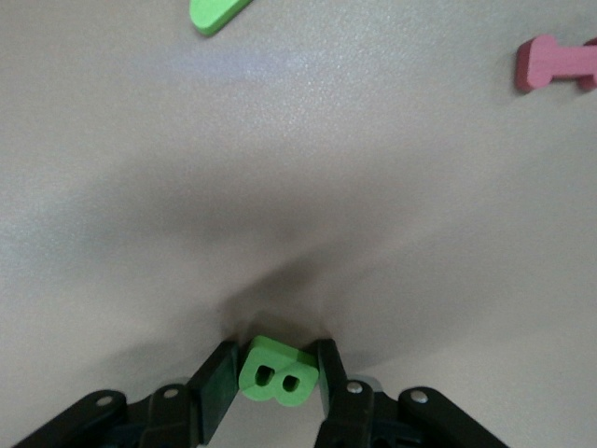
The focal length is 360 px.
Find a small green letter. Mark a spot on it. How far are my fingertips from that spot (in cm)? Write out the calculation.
Where the fingertips would meet: pixel (276, 357), depth ~ 16.4 cm
Small green letter: pixel (281, 372), depth ~ 14.5 cm
Forward = object depth - fingertip depth = 14.5 - 16.4 = -1.9 cm
Right of the fingertips ~ 0.3 cm
Down from the fingertips ~ 0.0 cm
Total distance = sqrt(forward**2 + right**2 + down**2) = sqrt((-1.9)**2 + 0.3**2 + 0.0**2) = 1.9 cm
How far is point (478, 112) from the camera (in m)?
0.134
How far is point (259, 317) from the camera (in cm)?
15.0
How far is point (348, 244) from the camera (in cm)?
14.4
